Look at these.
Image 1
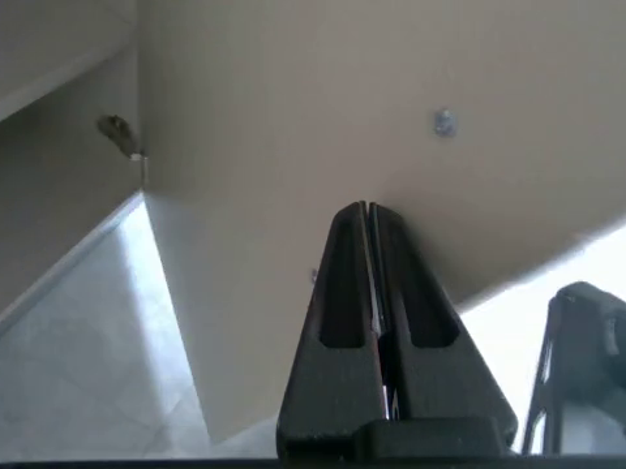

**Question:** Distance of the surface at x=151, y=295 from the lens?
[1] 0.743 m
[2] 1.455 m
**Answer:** 1

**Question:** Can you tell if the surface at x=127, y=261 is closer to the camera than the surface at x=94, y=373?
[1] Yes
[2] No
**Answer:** 2

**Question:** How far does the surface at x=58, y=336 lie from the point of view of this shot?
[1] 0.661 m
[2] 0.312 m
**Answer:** 1

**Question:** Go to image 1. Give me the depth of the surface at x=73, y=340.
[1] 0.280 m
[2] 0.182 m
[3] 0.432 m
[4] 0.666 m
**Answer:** 4

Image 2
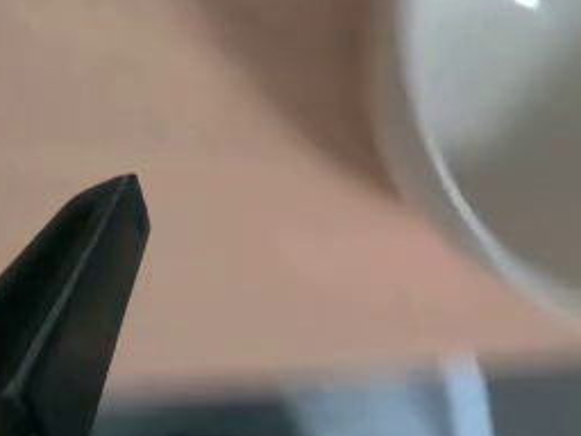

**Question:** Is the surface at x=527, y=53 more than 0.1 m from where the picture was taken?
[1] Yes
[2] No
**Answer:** 1

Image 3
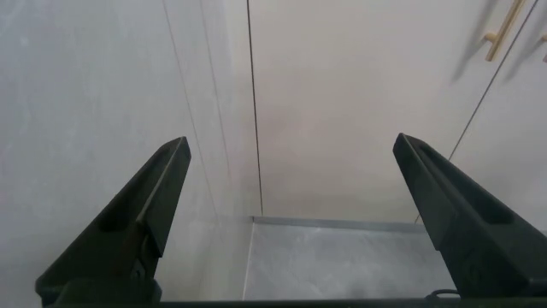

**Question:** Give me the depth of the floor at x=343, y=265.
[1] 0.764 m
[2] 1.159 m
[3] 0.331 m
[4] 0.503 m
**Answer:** 1

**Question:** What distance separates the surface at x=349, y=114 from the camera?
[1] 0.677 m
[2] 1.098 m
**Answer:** 1

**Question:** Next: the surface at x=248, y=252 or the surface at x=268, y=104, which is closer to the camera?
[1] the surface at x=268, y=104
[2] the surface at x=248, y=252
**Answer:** 1

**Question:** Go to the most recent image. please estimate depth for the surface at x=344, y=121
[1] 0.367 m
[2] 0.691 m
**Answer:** 2

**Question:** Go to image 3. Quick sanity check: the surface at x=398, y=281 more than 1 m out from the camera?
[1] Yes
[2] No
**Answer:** 2

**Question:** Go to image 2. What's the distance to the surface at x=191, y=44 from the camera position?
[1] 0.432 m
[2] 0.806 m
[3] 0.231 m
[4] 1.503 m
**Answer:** 3

